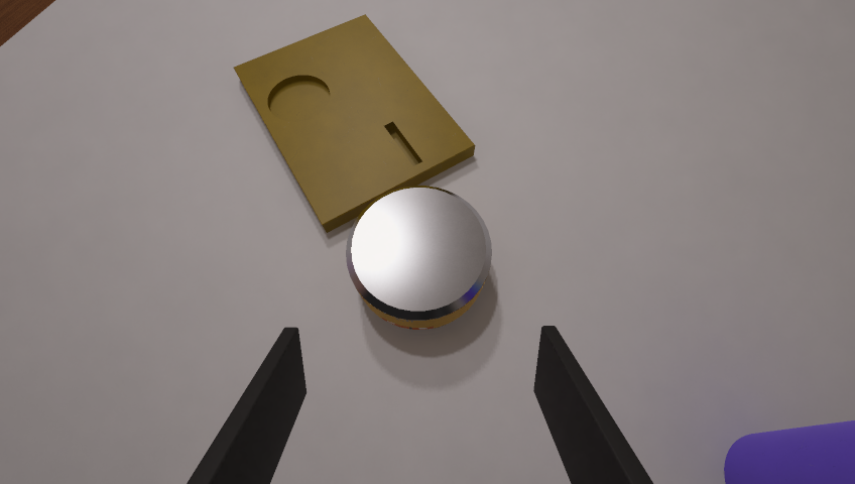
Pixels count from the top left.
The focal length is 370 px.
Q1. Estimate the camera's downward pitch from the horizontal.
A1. approximately 66°

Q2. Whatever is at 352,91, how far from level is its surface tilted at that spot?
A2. approximately 0°

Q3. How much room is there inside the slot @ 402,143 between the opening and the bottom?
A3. approximately 1 cm

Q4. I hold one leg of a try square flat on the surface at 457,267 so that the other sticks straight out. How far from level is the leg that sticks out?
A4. approximately 90°

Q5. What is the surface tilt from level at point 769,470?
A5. approximately 82°

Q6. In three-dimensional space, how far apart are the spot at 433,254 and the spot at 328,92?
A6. approximately 18 cm

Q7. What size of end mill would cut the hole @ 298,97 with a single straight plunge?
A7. approximately 5 cm

